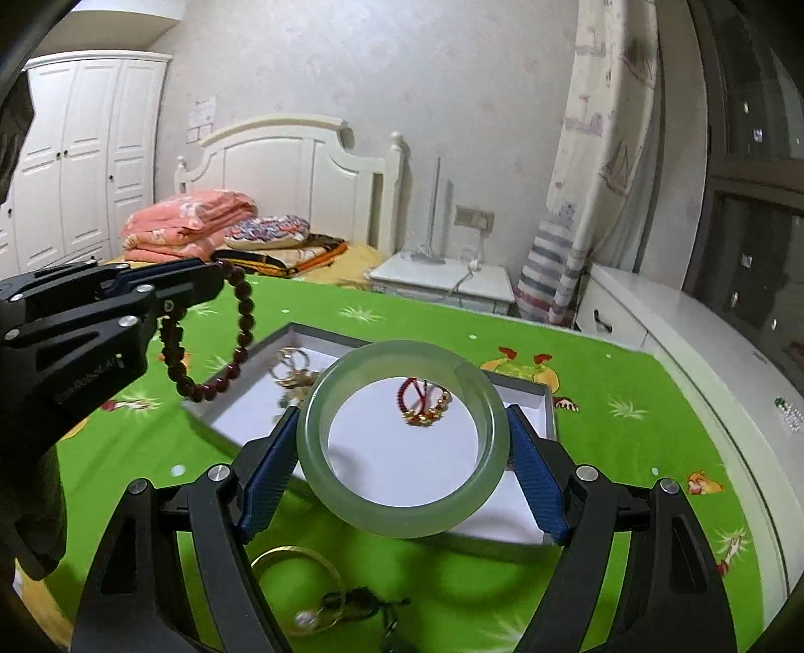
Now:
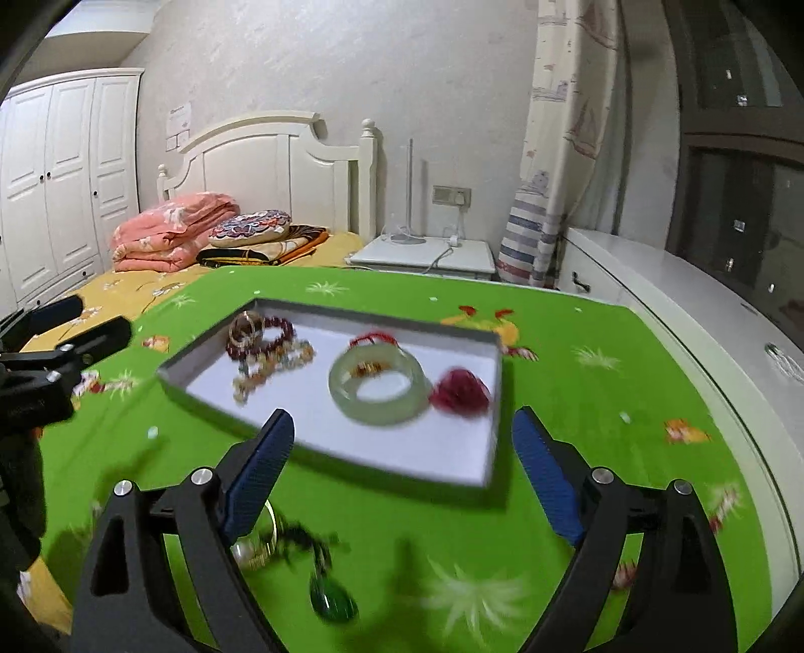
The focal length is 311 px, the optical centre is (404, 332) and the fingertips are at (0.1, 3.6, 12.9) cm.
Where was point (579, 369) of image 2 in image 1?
[613, 421]
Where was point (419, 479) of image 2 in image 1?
[477, 537]
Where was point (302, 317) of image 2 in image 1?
[339, 349]
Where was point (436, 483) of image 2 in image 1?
[494, 542]
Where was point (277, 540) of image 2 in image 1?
[345, 605]
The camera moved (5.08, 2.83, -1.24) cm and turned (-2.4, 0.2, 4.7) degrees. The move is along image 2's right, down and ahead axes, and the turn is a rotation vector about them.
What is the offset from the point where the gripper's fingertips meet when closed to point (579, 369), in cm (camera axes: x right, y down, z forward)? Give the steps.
Same point in image 1: (613, 421)
Lens distortion: too large to triangulate
Depth: about 28.8 cm
Right of the camera: about 18.3 cm
Down from the camera: about 4.0 cm
Offset = (right, down, depth) - fingertips = (18.3, 4.0, 28.8) - (0.1, 3.6, 12.9) = (18.2, 0.4, 15.9) cm
Between the fingers? no
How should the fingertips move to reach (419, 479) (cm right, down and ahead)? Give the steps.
Same point in image 1: (477, 537)
Lens distortion: too large to triangulate
Depth: about 15.9 cm
Right of the camera: about 0.8 cm
Down from the camera: about 8.2 cm
Offset = (right, down, depth) - fingertips = (0.8, 8.2, 15.9) - (0.1, 3.6, 12.9) = (0.7, 4.6, 3.0) cm
Between the fingers? no
